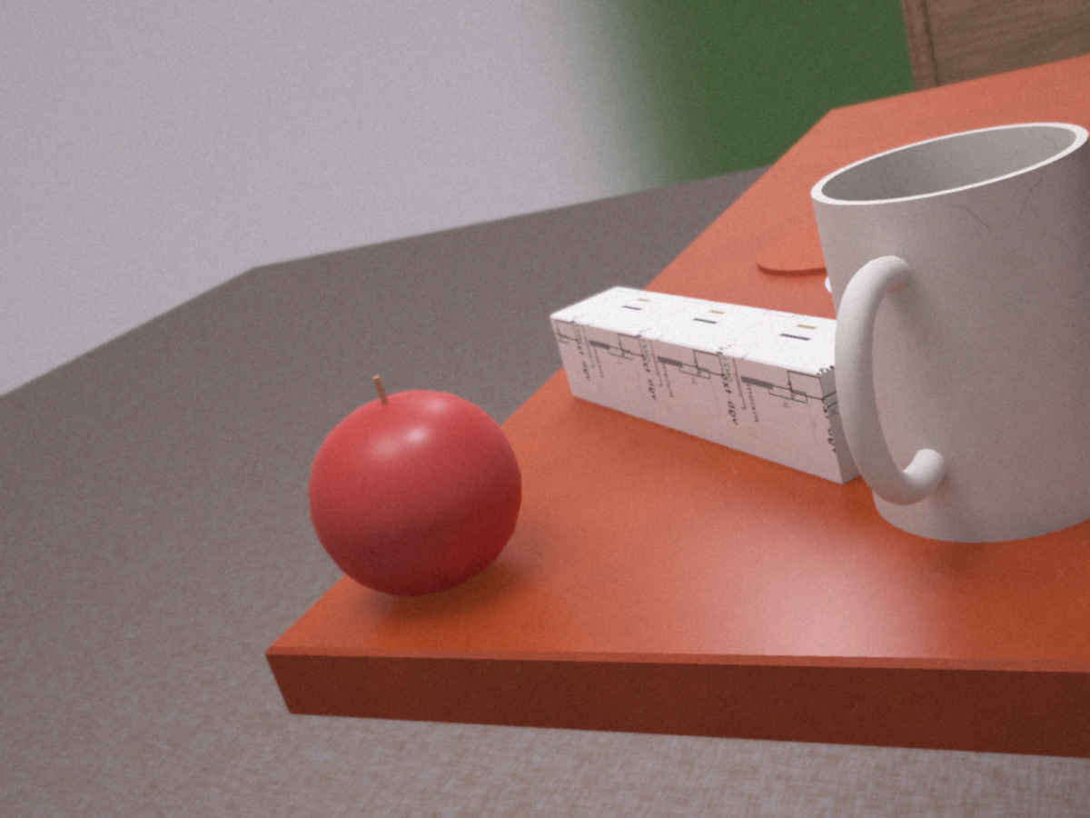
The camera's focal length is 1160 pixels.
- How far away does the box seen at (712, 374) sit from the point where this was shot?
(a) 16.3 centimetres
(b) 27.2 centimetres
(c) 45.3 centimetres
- c
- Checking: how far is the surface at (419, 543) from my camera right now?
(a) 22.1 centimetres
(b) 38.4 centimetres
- b
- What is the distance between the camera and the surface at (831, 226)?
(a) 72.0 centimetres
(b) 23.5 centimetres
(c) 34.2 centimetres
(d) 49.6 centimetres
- c
